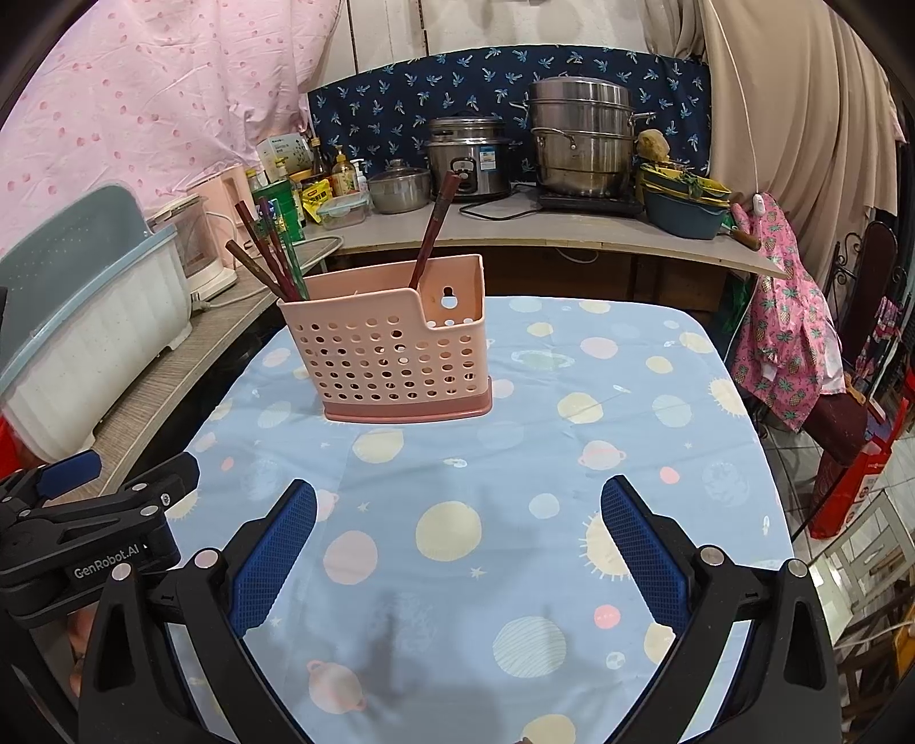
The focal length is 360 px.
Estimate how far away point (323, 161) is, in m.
1.000
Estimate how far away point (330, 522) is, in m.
0.276
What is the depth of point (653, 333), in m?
0.431
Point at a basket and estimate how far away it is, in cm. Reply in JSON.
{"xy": [389, 352], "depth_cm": 30.6}
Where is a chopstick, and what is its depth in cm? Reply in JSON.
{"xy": [233, 246], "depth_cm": 22.7}
